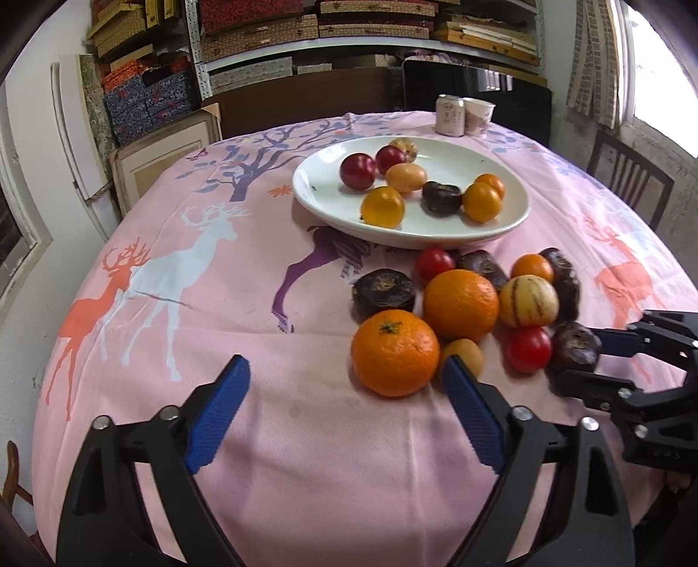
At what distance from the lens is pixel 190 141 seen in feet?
3.141

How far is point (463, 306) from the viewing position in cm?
13.1

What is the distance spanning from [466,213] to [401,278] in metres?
0.128

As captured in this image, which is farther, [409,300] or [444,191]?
[444,191]

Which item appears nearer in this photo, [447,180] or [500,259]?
[500,259]

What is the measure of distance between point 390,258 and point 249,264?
12.0 cm

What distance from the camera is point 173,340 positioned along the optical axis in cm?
16.5

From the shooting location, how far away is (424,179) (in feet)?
0.835

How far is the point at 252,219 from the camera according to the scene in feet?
0.892

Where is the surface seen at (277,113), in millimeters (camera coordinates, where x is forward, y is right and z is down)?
(1019, -312, -799)

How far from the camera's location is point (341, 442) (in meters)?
0.120

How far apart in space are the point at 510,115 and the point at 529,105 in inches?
6.92

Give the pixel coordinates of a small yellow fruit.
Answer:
(465, 356)

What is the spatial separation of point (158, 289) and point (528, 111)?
5.741 ft

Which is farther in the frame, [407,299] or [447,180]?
[447,180]

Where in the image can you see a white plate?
[515,218]

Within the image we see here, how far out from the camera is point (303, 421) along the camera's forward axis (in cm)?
12.8

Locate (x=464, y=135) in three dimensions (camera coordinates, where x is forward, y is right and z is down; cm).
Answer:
(48.2, 26.3, -33.4)

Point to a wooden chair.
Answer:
(628, 183)

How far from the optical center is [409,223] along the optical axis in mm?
237

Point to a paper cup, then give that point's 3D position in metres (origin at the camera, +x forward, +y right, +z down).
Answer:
(479, 116), at (0.438, 0.288, -0.368)

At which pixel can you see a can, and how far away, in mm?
(450, 116), 446 mm
